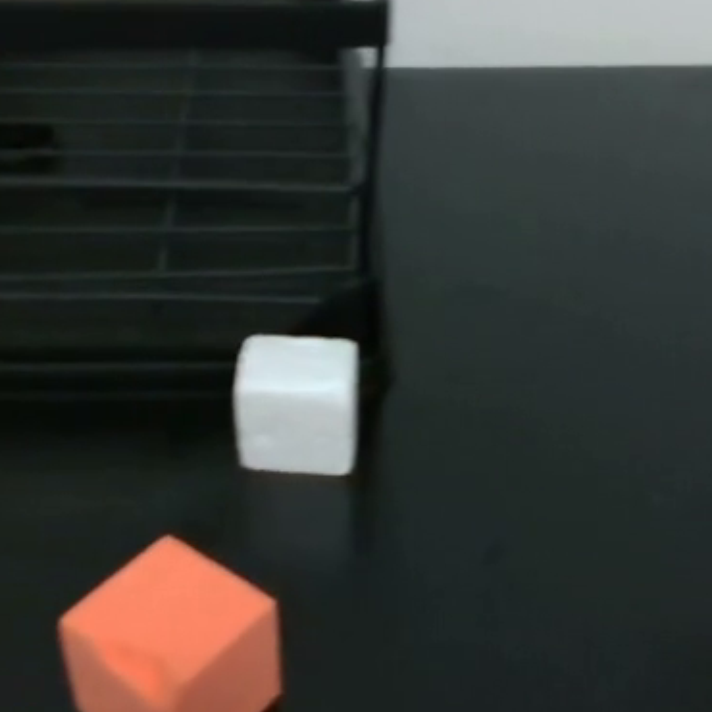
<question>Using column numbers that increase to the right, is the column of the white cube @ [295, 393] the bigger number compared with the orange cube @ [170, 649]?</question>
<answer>yes</answer>
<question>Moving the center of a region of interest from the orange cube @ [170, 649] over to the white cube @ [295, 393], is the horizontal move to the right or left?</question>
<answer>right</answer>
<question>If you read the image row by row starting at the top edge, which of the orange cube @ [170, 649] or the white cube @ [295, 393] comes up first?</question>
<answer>the white cube</answer>
